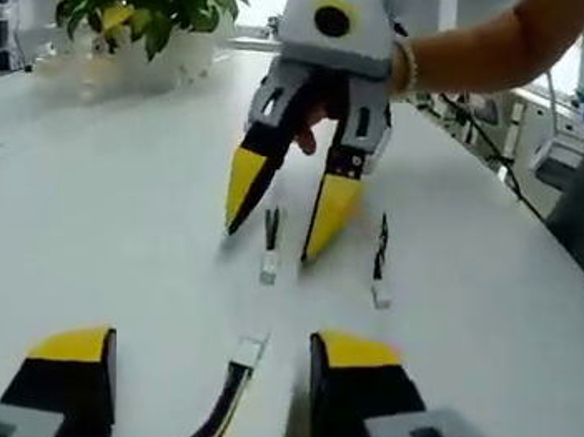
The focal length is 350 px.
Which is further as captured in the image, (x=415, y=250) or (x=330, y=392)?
(x=415, y=250)

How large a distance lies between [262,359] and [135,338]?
57 mm

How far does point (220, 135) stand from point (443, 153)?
30.1 centimetres

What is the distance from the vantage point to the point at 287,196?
28.4cm

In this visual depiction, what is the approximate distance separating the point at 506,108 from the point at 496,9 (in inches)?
77.89

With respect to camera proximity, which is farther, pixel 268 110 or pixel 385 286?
pixel 268 110

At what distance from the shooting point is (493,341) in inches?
6.49

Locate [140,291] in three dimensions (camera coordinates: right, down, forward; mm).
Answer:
(-76, 40, 167)

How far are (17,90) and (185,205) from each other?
25.50 inches

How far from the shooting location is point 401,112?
65.2 cm

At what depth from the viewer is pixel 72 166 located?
10.85 inches

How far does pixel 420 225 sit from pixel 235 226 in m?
0.151

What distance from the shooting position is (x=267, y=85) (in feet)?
0.737

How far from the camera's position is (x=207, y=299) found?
6.78 inches

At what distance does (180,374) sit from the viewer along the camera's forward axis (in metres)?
0.131

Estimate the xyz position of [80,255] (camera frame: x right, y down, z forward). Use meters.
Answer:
(-0.123, 0.025, 0.180)

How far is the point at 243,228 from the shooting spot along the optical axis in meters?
0.234

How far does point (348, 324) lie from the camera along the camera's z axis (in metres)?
0.172

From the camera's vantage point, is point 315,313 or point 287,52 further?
point 287,52

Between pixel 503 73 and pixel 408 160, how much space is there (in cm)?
15.6

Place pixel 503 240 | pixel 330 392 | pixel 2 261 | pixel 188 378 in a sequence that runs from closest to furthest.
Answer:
pixel 330 392, pixel 188 378, pixel 2 261, pixel 503 240

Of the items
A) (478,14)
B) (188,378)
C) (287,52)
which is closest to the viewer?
(188,378)

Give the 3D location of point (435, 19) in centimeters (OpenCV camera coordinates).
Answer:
(243.7, -297.4, 458.5)
